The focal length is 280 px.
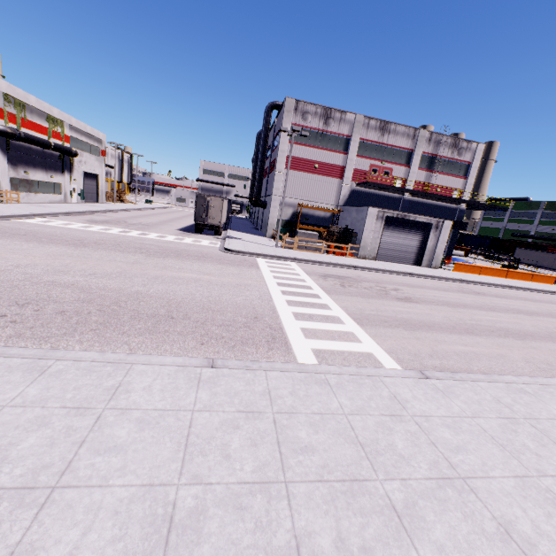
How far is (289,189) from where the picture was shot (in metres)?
32.6

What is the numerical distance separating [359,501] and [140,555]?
7.98ft

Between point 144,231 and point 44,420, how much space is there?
23.4 m

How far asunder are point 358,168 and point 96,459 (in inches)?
1385

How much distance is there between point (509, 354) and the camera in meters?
9.71

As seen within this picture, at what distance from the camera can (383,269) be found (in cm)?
2301

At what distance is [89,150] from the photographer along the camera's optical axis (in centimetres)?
4331

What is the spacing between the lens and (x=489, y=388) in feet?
21.9

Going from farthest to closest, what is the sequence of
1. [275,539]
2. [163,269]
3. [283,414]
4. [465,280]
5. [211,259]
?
[465,280] > [211,259] > [163,269] > [283,414] > [275,539]

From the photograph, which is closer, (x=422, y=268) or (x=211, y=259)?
(x=211, y=259)

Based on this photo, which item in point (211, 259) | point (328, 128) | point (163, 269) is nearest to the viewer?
point (163, 269)

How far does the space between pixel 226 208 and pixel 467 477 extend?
107 ft

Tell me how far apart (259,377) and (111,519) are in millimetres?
3144

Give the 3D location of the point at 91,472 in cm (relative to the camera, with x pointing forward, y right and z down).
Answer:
(334, -219, 228)

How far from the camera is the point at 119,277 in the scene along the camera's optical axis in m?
11.4

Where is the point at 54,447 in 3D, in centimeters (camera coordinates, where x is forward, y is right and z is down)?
(357, -281, 213)

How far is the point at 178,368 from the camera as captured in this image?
5578 mm

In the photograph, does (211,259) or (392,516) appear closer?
(392,516)

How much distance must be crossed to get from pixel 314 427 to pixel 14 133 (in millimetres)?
37446

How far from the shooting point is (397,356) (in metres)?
8.23

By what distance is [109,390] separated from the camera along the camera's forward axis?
185 inches

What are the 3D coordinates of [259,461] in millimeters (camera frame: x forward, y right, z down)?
(3813, -243, 2475)

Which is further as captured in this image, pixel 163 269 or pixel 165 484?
pixel 163 269
